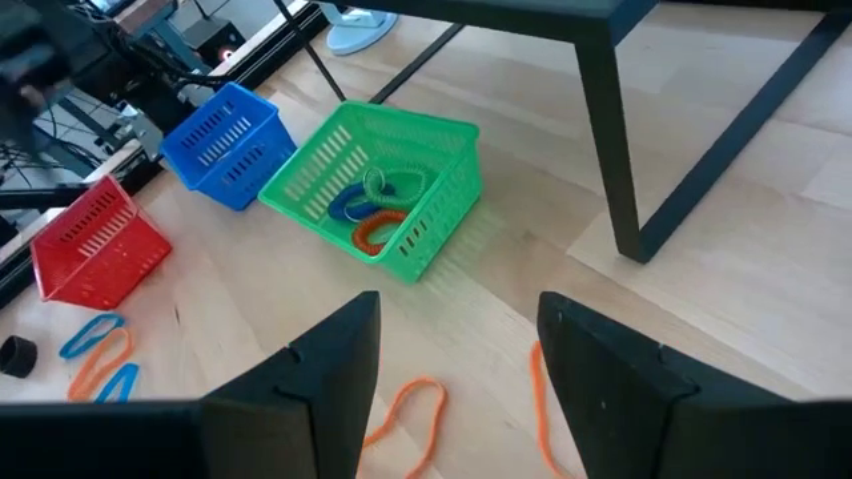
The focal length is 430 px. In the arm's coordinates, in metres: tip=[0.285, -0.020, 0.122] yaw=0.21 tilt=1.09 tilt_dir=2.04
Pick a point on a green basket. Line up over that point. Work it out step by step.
Green basket: pixel (370, 135)
Where the gripper would land: (570, 437)
Error right in the image ~ -0.117 m
Error up in the image ~ 0.254 m
Image right, in the arm's axes = (cos(yaw), sin(yaw)) = (cos(0.21), sin(0.21)) = (0.978, 0.208)
Image up, in the arm's axes = (-sin(yaw), cos(yaw)) = (-0.208, 0.978)
Move = error right * image right + error up * image up = -0.117 * (0.978, 0.208) + 0.254 * (-0.208, 0.978) = (-0.167, 0.224) m
Target = tip + move = (0.285, -0.020) + (-0.167, 0.224) = (0.118, 0.204) m
Length of the move = sqrt((-0.167)**2 + 0.224**2) = 0.279 m
Lined up to begin with (within 0.02 m)? 0.279 >= 0.02, so no
